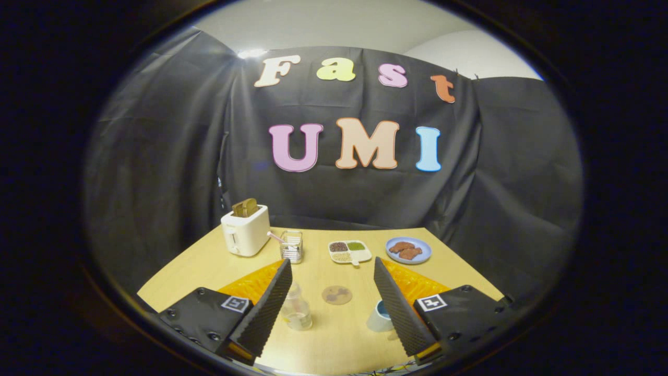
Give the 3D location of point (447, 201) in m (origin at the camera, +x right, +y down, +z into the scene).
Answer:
(0.722, 0.052, 0.975)

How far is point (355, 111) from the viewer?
2.775 feet

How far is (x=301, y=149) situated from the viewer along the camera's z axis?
88.7 centimetres

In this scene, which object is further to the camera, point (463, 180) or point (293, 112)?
point (463, 180)

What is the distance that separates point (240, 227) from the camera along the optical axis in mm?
480

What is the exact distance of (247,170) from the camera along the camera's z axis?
0.89 m

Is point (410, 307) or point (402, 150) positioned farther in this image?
point (402, 150)

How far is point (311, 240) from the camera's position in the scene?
701 mm

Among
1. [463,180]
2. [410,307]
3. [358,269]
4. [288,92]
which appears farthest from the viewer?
[463,180]

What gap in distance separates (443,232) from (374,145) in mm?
802

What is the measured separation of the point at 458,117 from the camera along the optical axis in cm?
86.1

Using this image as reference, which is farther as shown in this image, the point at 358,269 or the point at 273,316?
the point at 358,269

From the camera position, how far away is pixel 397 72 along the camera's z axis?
2.577 ft

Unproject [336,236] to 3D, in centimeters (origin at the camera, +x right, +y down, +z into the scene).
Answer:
(-0.9, 21.6, 75.0)

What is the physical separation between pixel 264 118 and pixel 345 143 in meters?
0.50

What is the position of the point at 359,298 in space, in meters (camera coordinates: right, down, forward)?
(0.058, 0.329, 0.388)

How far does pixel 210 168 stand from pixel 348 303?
100.6 centimetres

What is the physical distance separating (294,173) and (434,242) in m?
0.83

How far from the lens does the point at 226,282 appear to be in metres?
0.36

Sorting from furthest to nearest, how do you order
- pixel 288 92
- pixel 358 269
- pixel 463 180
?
pixel 463 180, pixel 288 92, pixel 358 269

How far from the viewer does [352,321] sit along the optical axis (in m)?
0.30

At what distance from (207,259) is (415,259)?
0.78m

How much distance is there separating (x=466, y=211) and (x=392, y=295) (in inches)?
49.81
